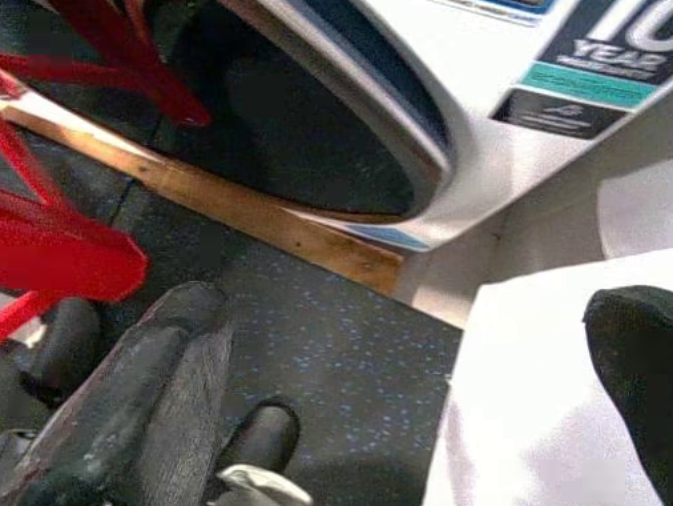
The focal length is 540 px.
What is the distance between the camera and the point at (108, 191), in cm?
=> 69.1 cm
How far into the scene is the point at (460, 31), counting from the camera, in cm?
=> 20.5 cm
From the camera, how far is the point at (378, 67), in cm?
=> 20.9 cm
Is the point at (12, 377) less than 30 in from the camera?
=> yep
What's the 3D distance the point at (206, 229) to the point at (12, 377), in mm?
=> 287 mm
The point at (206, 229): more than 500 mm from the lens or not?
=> yep
